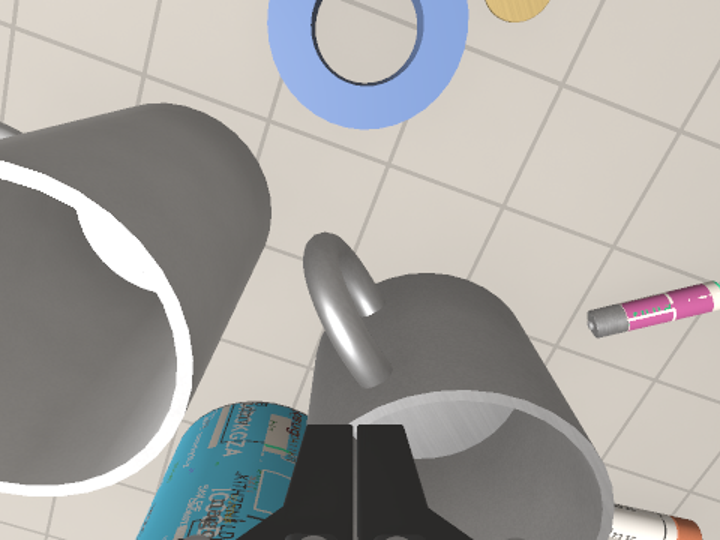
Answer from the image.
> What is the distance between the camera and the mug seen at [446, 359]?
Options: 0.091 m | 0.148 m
0.148 m
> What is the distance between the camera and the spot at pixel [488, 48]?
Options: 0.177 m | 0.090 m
0.177 m
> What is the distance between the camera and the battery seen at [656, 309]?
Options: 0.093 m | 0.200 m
0.200 m
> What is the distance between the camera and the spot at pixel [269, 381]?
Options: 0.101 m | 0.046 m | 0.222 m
0.222 m
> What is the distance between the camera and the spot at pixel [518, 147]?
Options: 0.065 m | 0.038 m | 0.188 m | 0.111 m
0.188 m
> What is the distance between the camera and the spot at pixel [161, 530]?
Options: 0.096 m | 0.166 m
0.166 m
